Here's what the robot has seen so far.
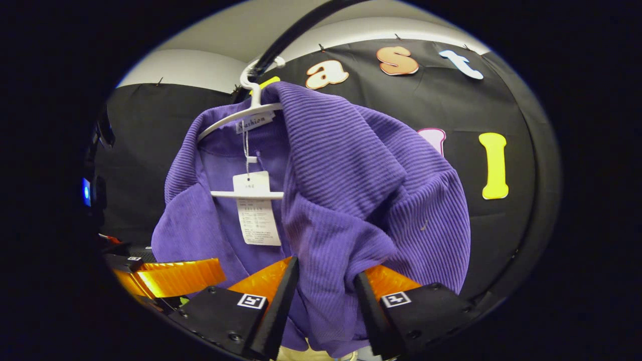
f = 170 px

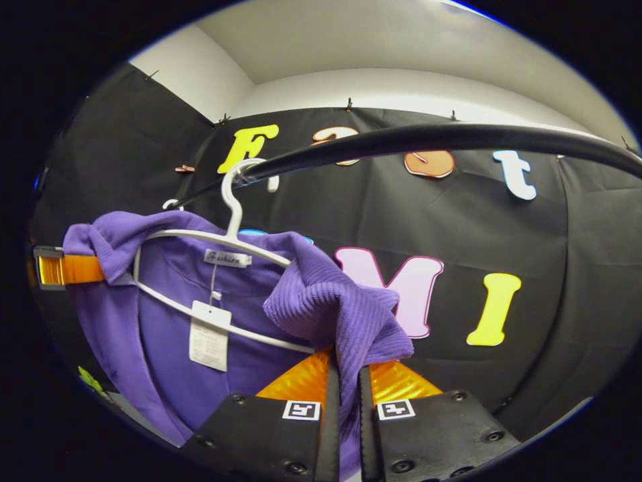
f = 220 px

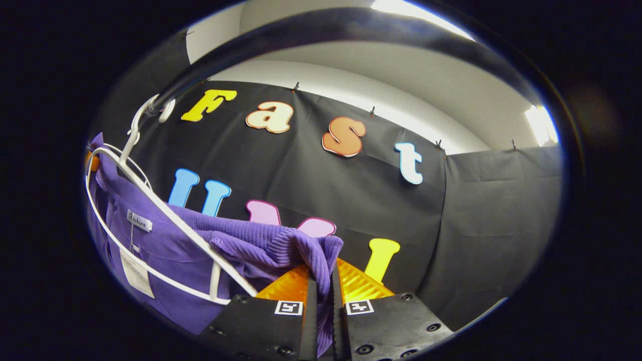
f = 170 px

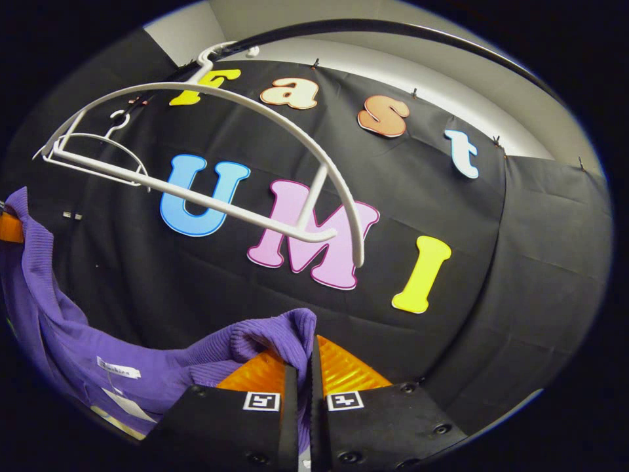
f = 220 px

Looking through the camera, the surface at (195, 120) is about 626 millimetres away.
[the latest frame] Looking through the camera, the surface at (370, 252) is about 614 millimetres away.
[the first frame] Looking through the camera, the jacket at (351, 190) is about 99 millimetres away.
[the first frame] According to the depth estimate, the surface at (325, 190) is 97 millimetres from the camera.
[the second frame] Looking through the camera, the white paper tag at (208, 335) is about 184 millimetres away.
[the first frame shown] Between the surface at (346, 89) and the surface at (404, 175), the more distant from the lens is the surface at (346, 89).
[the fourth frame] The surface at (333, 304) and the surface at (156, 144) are 977 millimetres apart.
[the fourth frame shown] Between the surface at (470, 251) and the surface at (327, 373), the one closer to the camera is the surface at (327, 373).
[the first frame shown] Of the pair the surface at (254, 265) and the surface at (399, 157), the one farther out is the surface at (254, 265).
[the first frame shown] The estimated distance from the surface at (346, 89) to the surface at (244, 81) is 619 millimetres.
